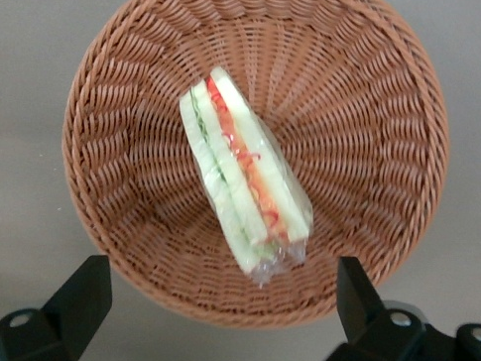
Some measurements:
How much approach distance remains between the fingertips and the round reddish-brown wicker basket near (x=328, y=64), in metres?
0.170m more.
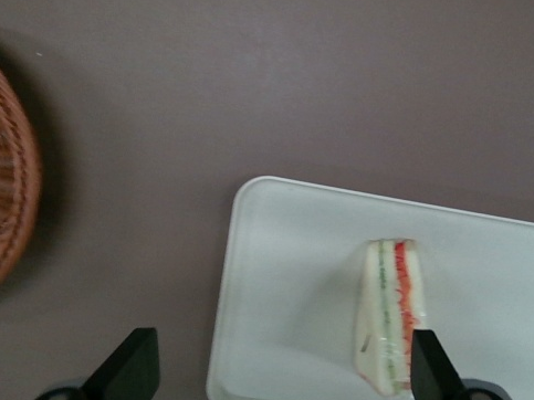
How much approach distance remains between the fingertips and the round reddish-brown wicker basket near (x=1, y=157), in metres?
0.253m more.
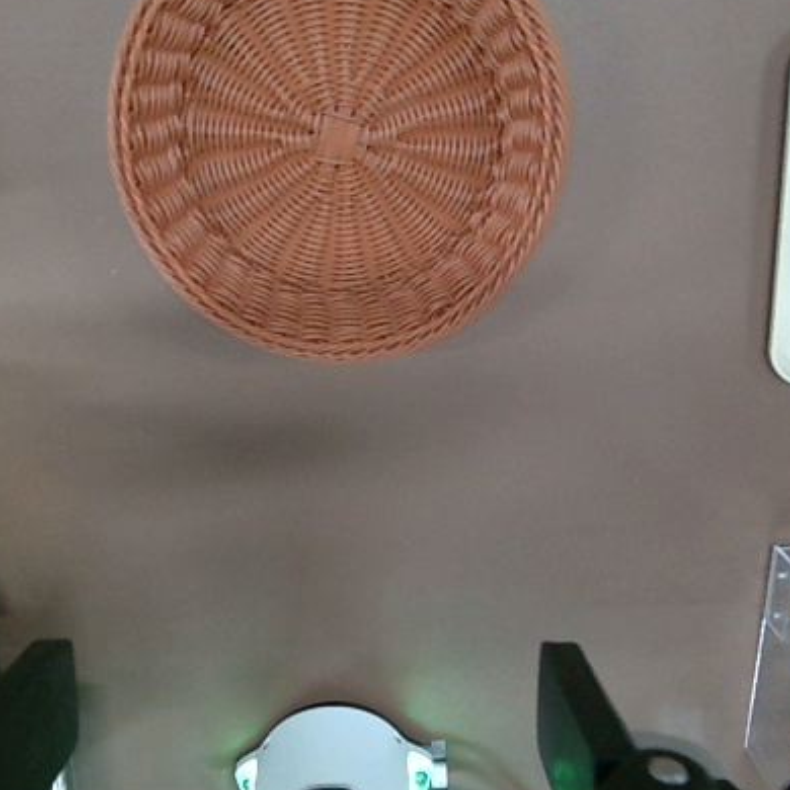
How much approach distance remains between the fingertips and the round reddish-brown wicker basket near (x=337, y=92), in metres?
0.403m more.
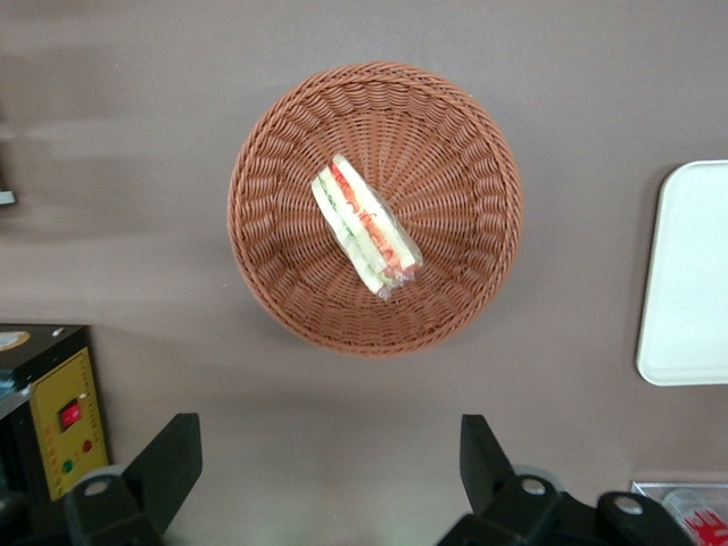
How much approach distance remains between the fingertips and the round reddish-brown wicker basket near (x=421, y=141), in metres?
0.320m more.
